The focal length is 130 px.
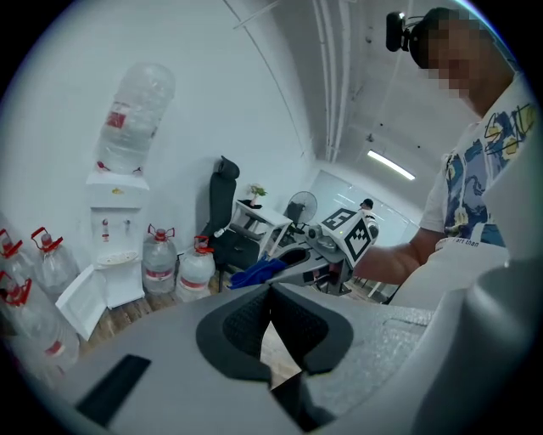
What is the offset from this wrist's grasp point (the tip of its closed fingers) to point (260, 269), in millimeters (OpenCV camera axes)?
(-25, 26, 79)

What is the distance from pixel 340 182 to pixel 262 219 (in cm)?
317.6

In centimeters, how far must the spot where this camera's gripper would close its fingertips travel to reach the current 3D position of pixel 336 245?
12.8

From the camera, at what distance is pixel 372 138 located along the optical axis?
2015 millimetres

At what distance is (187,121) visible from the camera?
2.176 ft

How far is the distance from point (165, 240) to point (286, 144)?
203.6 cm

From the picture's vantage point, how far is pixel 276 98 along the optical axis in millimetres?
1180

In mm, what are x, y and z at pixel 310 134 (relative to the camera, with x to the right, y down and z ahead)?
(868, -1854, 2495)

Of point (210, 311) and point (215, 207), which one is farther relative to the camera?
point (215, 207)

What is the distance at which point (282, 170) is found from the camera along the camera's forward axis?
7.370 feet

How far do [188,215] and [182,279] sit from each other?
1.850 ft

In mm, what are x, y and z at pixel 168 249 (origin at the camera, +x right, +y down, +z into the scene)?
(-707, 213, 730)

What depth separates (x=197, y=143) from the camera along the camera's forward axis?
81.6 cm

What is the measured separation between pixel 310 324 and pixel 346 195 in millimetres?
4078

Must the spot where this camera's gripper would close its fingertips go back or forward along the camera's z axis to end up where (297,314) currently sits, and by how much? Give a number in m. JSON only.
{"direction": "back", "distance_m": 0.039}

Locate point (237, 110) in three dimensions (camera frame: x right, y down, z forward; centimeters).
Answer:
(-30.6, -95.9, 92.1)

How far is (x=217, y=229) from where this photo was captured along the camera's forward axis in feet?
3.87

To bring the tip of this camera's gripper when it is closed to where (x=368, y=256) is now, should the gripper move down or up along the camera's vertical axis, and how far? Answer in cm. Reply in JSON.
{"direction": "down", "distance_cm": 2.9}

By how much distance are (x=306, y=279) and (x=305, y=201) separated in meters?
3.01

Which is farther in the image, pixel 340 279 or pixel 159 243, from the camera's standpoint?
pixel 159 243

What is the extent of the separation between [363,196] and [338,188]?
0.76 metres

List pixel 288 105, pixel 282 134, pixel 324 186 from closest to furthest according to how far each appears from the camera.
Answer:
pixel 288 105 → pixel 282 134 → pixel 324 186

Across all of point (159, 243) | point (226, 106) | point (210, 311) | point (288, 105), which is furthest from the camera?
point (288, 105)

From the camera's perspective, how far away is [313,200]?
2.98 m

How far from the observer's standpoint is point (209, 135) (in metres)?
0.86

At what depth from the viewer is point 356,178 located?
3.29 m

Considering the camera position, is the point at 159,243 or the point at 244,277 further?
the point at 159,243
